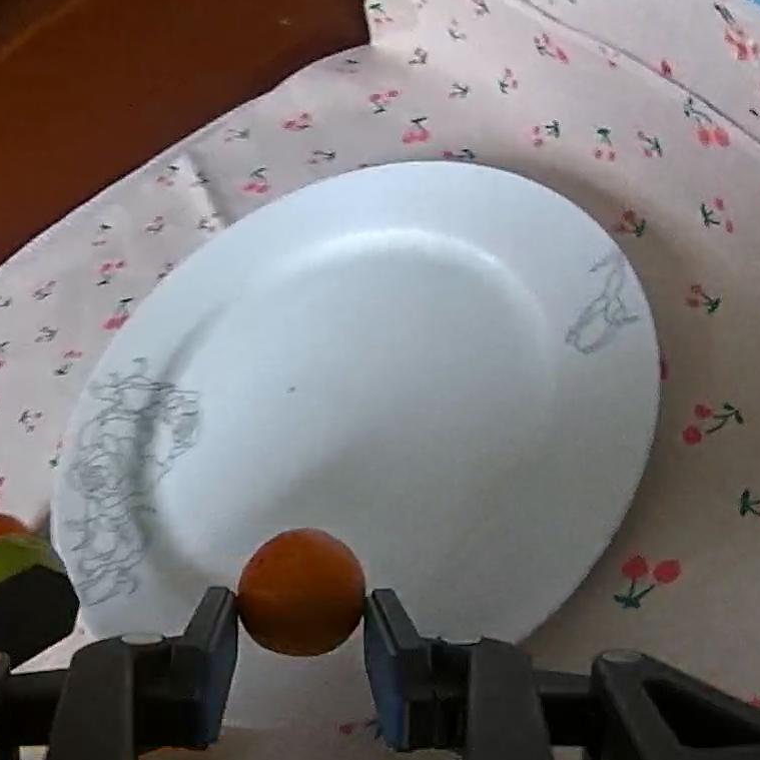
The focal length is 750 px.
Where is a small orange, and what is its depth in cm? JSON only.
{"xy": [303, 587], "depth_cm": 13.4}
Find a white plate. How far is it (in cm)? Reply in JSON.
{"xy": [415, 360], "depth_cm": 22.7}
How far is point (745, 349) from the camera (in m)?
0.180
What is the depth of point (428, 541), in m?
0.190
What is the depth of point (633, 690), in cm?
7.7
